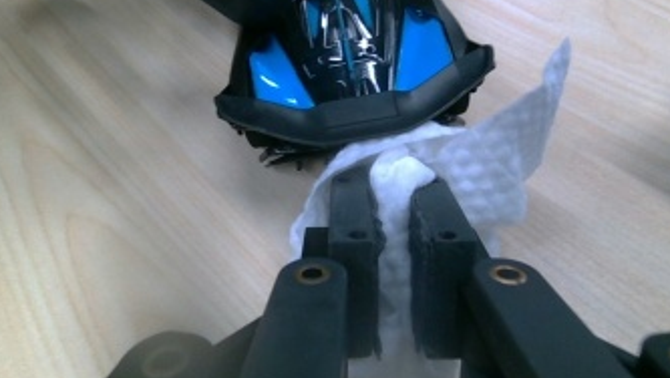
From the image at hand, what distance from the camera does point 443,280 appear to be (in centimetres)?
6.9

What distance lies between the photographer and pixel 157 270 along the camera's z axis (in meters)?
0.123

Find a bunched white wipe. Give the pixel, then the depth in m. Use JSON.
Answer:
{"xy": [491, 167], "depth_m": 0.088}

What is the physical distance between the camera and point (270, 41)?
123 millimetres

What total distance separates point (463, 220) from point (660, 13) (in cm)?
13.6

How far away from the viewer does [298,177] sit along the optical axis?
0.433 ft

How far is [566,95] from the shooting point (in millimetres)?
135

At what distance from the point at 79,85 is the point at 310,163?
0.326ft

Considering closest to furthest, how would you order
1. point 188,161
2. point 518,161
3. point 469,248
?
point 469,248, point 518,161, point 188,161

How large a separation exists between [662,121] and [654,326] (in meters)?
0.063

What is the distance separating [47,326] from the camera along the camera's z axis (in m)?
0.119

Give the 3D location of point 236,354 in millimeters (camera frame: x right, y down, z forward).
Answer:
(-13, 22, 58)

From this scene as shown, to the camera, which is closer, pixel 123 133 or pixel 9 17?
pixel 123 133

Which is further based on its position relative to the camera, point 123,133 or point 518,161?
point 123,133

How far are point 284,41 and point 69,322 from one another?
9.6 cm

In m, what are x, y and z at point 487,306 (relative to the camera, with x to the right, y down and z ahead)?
(0.021, 0.016, 0.060)

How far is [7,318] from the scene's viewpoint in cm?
12.2

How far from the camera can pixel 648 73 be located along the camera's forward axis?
0.135 meters
